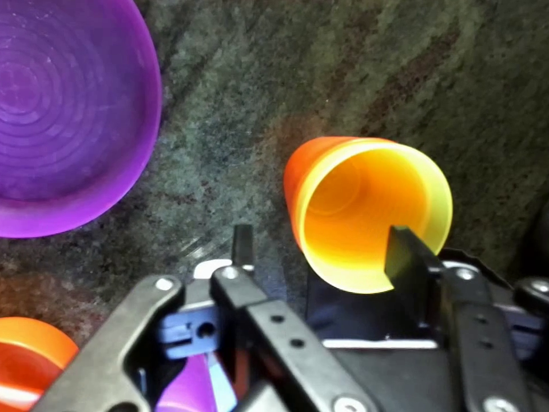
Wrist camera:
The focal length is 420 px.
<question>How far is the point at (x=481, y=207) from me, looking through this camera?</question>
<answer>Approx. 33.2 centimeters</answer>
<question>Which is farther away in this picture, the point at (x=390, y=256) or the point at (x=398, y=23)?</question>
<answer>The point at (x=398, y=23)</answer>
<question>Please report the distance between the lens and the point at (x=226, y=59).</question>
<answer>Approx. 27.1 centimeters</answer>
<question>Estimate depth: the point at (x=282, y=110).</question>
<answer>Approx. 28.7 centimeters</answer>
